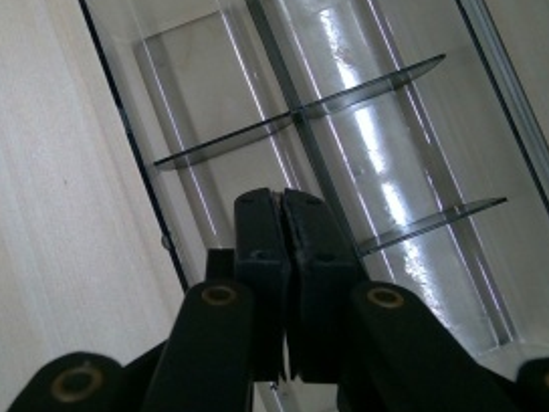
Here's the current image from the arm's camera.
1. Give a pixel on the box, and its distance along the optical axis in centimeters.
(208, 81), 18.9 cm
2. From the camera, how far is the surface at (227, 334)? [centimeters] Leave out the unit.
6.2
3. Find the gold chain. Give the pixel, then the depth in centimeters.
can't see any gold chain
